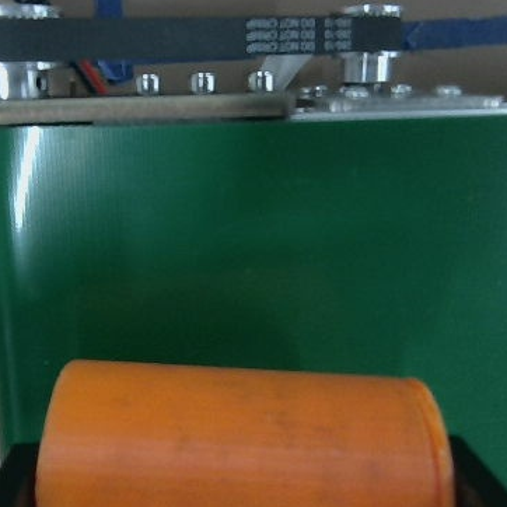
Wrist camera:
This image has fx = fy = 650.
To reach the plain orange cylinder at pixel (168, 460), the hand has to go left.
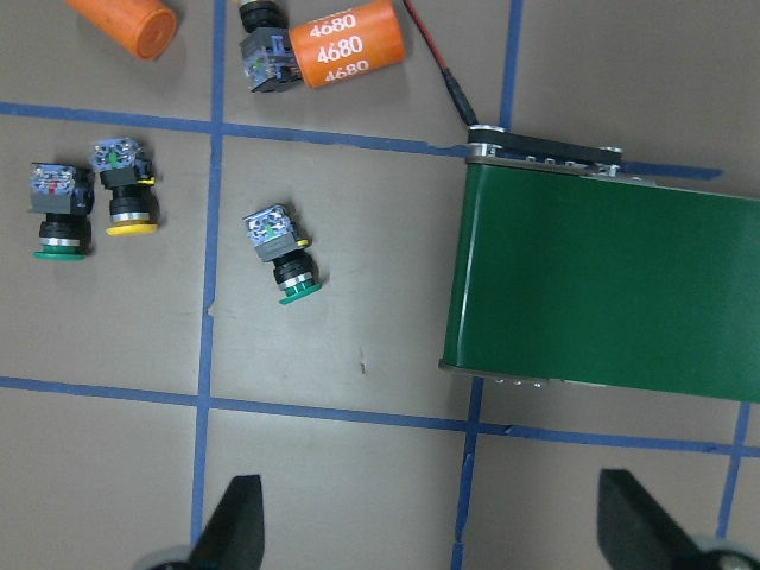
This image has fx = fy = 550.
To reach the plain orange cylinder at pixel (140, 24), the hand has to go left.
